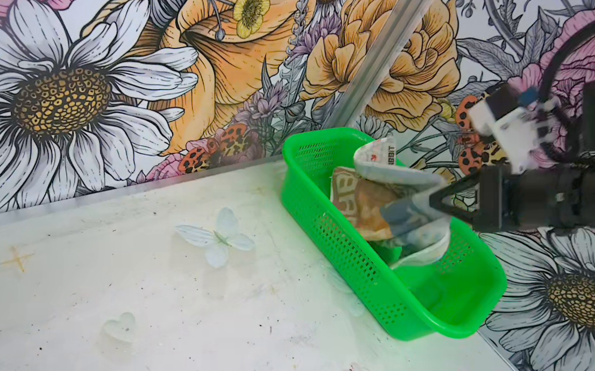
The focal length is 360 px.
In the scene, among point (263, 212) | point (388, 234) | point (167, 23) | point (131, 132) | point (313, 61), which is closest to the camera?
point (167, 23)

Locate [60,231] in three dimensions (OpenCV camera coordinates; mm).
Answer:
(-290, 52, 408)

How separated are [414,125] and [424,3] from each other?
0.653ft

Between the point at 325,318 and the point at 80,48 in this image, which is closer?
the point at 80,48

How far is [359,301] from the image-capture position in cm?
56.4

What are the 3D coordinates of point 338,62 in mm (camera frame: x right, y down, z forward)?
(69, -211, 705)

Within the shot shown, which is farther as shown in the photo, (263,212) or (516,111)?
(263,212)

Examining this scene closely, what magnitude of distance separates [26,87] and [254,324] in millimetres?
355

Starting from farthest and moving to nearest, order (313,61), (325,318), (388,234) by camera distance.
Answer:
(313,61), (388,234), (325,318)

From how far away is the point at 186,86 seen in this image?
0.492m

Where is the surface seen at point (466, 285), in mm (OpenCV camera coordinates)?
(284, 163, 646)

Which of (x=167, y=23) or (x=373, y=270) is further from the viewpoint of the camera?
(x=373, y=270)

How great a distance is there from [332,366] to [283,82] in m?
0.425

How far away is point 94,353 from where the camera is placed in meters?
0.335

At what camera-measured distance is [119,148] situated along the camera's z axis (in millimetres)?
479

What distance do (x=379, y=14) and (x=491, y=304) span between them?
48.6 centimetres

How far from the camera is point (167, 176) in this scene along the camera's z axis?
1.910 feet

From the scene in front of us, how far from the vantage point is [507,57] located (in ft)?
2.103

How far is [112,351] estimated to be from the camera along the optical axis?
0.346 m

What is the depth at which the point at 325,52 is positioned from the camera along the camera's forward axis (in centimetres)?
65.8

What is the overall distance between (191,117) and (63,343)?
328mm

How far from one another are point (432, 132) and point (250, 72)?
1.228 ft

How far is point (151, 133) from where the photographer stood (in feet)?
1.645
